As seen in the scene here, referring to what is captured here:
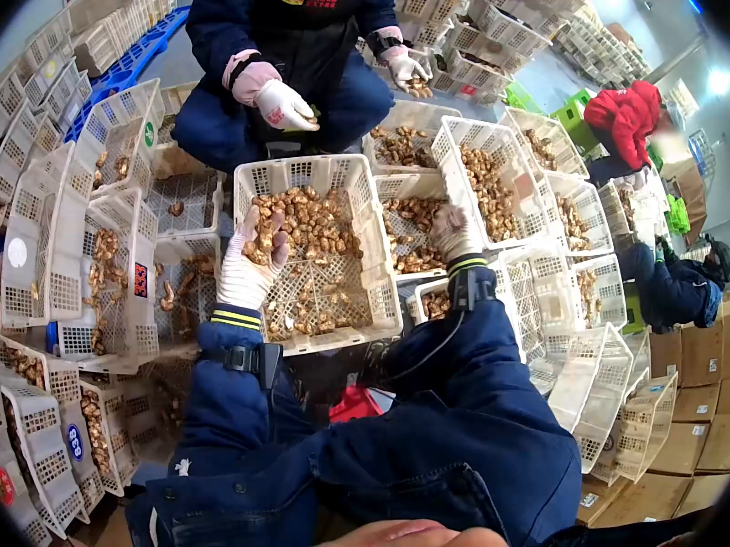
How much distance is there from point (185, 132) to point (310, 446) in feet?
2.156

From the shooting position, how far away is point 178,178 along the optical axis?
0.903m

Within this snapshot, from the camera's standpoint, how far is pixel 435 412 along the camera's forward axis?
0.269 meters

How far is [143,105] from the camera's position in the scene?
693 millimetres

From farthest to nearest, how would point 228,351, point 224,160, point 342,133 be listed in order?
point 342,133 > point 224,160 > point 228,351

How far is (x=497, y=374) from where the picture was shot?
0.310 meters

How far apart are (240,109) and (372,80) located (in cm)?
33.0

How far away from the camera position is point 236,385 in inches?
13.22

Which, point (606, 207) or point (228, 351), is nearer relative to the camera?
point (228, 351)

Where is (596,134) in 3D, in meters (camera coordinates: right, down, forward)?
(1.734, -1.022, 1.330)

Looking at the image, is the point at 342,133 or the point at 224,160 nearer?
the point at 224,160

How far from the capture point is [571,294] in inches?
32.97

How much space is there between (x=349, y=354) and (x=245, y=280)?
0.638 metres

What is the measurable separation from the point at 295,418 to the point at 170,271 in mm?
754

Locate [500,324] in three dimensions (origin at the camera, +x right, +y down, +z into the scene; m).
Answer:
(0.224, 0.085, 0.420)

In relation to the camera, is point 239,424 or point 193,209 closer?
point 239,424

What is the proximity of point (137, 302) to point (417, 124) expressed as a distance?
129.7cm

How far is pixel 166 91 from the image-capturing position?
0.825 meters

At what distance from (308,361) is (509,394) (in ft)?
2.424

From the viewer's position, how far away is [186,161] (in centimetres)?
86.3

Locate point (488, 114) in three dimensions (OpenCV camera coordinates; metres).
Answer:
(0.839, -1.066, 1.532)

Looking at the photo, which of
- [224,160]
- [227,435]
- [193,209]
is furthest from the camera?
[193,209]

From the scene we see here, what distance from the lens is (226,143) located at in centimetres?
54.3
